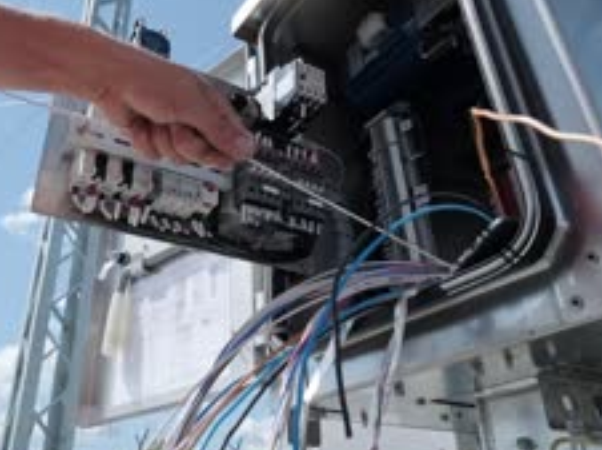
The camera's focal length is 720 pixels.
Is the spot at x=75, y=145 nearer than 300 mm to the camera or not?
No.

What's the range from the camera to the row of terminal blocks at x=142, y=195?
553 mm.

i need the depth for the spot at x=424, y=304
416 mm.

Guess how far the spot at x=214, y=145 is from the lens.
481 mm.

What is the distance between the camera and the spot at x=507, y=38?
421 mm.

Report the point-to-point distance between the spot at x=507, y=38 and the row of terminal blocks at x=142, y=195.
285 mm.

